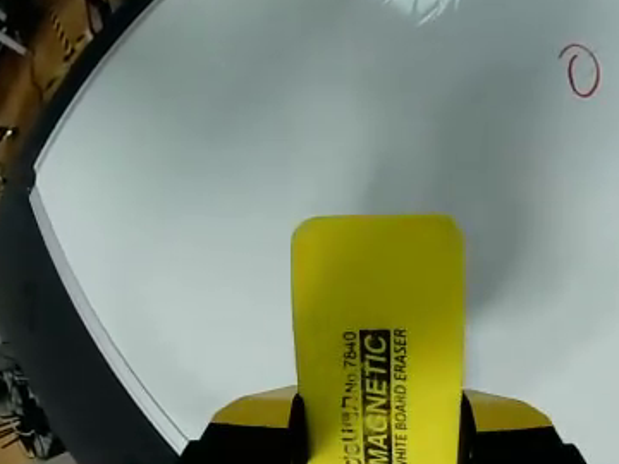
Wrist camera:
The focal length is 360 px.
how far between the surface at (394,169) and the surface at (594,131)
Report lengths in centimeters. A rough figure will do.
12 centimetres
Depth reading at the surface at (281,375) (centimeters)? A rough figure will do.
19 centimetres
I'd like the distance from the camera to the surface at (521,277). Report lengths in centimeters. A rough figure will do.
16 centimetres
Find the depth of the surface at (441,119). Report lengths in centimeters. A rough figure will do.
18 centimetres
